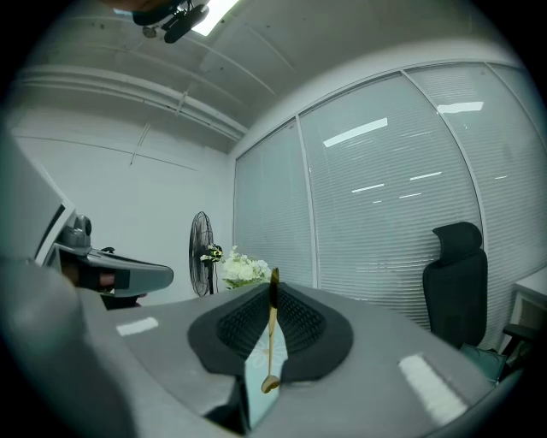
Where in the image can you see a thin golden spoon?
(269, 342)

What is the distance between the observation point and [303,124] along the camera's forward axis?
3.511 feet

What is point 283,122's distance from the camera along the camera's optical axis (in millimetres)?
1219

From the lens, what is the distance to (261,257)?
1.25 metres

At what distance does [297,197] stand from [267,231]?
438 mm

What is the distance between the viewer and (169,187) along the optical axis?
132.5 cm

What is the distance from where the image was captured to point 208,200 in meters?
1.68

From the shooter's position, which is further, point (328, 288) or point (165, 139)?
point (165, 139)

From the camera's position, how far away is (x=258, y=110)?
5.341 ft

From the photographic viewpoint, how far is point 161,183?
49.51 inches

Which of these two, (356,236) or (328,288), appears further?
(328,288)

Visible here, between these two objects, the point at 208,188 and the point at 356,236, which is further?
the point at 208,188

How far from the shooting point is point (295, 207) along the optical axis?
105.1 cm

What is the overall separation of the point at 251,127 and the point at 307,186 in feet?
4.68

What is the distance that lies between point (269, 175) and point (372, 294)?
130.6 cm

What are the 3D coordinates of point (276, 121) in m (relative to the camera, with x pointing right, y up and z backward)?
(0.032, 1.154, -1.323)

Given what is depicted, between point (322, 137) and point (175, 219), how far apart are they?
5.841 ft

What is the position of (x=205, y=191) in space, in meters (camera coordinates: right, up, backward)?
(-0.964, 0.391, -1.679)
